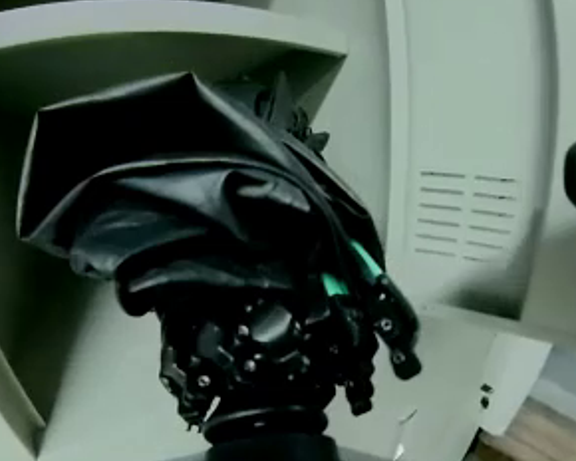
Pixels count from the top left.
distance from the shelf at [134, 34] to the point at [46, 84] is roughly 7 centimetres
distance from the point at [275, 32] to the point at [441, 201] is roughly 15 centimetres
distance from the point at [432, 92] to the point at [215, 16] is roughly 14 centimetres
